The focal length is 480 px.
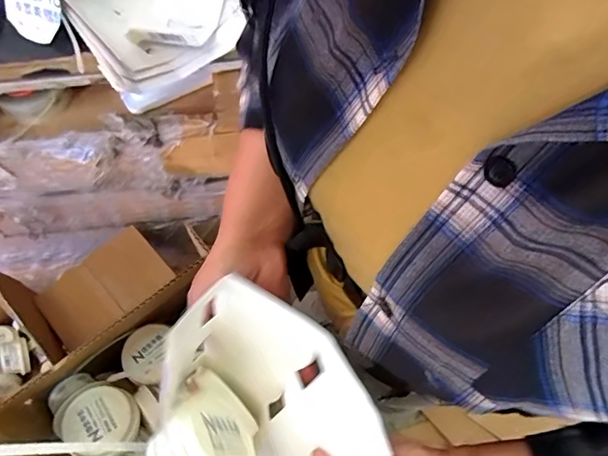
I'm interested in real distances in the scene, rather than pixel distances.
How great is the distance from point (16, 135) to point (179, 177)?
0.904ft

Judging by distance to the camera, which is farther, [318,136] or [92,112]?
[92,112]

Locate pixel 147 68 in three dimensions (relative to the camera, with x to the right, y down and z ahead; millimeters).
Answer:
(-217, -214, 677)

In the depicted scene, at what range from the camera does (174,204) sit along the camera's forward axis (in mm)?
1021

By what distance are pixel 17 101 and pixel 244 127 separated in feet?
1.81

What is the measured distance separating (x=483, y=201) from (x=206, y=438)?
269 millimetres

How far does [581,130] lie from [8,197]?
3.313ft

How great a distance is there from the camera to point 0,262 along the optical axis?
1181 millimetres

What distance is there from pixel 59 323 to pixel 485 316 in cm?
102.5

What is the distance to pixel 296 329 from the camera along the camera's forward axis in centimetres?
33.9

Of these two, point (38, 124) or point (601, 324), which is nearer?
point (601, 324)

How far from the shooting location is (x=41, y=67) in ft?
2.33

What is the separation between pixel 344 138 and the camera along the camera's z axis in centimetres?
25.0

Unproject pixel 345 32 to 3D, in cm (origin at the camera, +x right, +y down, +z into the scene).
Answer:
(1.8, -8.6, 22.8)

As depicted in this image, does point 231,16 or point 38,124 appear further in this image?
point 38,124

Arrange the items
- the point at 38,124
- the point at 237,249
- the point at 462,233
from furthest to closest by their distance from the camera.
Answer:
the point at 38,124 > the point at 237,249 > the point at 462,233

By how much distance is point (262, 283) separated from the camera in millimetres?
408

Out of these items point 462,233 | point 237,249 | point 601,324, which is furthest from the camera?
point 237,249

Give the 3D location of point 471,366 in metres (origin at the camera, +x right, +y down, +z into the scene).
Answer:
(0.080, 0.068, 0.228)

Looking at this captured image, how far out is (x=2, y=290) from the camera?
2.942 ft

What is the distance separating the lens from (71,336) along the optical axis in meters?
1.02

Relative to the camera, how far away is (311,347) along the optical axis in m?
0.34

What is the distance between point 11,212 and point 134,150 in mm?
360
